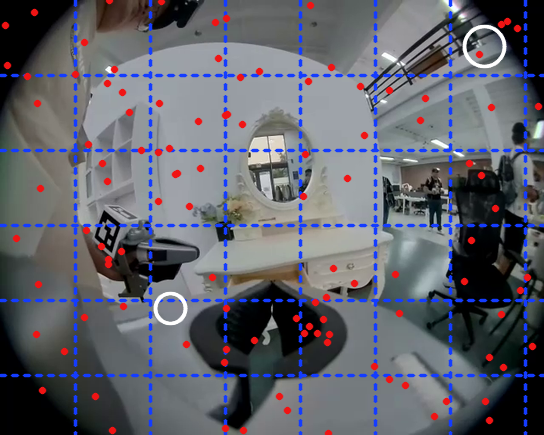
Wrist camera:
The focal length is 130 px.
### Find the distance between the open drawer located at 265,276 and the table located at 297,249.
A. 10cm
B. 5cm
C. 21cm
C

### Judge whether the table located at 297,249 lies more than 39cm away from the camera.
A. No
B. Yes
B

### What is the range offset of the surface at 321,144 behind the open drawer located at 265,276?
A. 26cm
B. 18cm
A

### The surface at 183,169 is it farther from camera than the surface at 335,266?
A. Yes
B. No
A

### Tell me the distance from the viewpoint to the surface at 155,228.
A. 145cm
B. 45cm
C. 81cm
C

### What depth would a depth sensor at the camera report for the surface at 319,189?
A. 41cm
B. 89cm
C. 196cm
B

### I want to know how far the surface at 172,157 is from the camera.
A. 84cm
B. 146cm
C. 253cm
A

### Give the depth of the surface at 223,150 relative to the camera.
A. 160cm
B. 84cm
B

